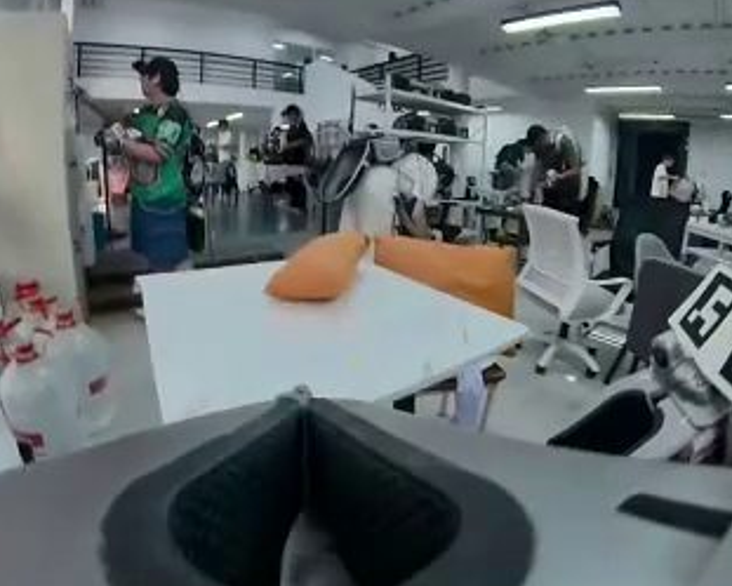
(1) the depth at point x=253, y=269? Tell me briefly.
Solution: I'd estimate 101.3 centimeters.
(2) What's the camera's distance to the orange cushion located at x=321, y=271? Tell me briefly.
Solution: 79.9 centimeters.
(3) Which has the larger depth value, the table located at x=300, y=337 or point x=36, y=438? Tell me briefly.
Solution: Probably point x=36, y=438.
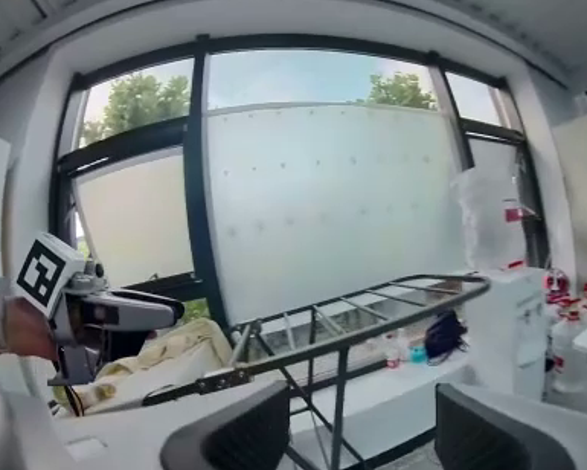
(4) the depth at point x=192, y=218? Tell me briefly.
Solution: I'd estimate 109.9 centimeters.
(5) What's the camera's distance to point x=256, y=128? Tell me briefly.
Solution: 129.6 centimeters.
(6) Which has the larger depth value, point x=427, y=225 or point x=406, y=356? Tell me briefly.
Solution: Probably point x=427, y=225.
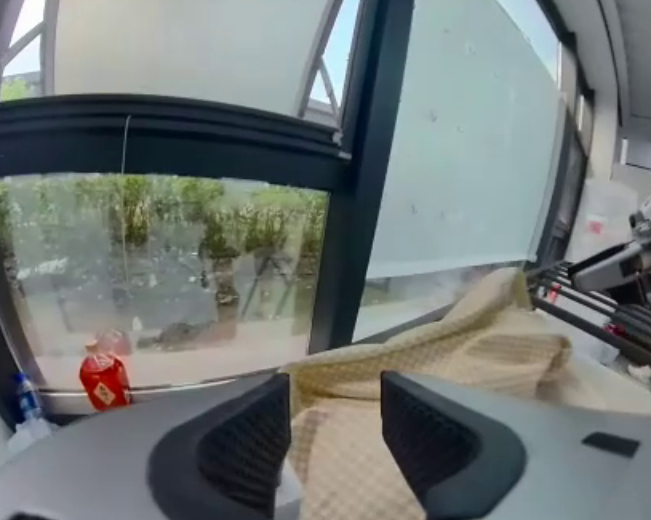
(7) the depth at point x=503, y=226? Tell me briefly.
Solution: I'd estimate 108.3 centimeters.
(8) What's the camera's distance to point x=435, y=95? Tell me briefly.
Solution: 62.0 centimeters.
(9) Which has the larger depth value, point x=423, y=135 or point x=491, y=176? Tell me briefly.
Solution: Probably point x=491, y=176.
